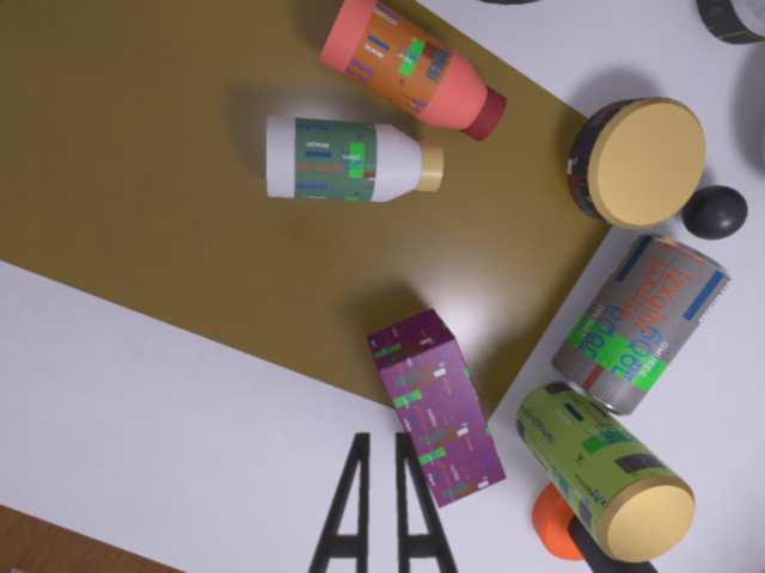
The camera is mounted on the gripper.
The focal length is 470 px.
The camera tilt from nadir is 21°.
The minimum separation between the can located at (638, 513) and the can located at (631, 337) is 0.4 cm.
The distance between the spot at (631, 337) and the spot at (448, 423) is 13.6 cm.
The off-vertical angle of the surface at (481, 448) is 90°.
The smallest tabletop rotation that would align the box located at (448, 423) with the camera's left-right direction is 69°.
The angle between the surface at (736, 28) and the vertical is 0°.
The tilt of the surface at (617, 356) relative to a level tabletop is 39°.
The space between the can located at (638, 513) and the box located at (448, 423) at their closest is 3.0 cm.
